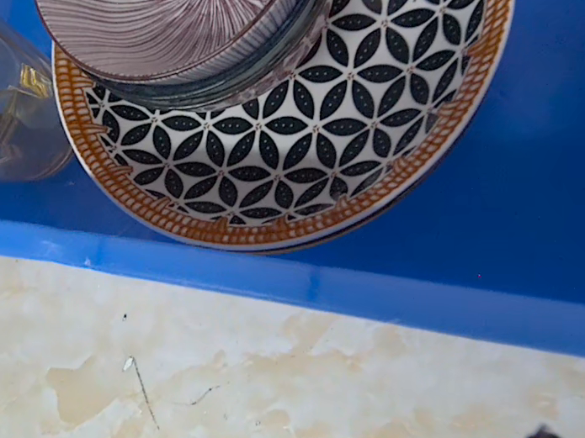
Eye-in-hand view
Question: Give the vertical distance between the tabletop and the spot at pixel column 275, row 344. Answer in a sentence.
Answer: Relative to the tabletop, the height of the spot at pixel column 275, row 344 is 0.0 cm.

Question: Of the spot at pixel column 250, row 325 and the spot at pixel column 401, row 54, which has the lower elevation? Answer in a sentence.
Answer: The one that's lower is the spot at pixel column 250, row 325.

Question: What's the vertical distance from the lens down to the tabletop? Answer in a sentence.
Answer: The lens's height over the tabletop is 26.4 cm.

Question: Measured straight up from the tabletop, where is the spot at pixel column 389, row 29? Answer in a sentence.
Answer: Measured up from the tabletop, the spot at pixel column 389, row 29 is at 3.3 cm.

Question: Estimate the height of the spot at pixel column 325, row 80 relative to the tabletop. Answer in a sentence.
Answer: The spot at pixel column 325, row 80 is 3.3 cm above the tabletop.

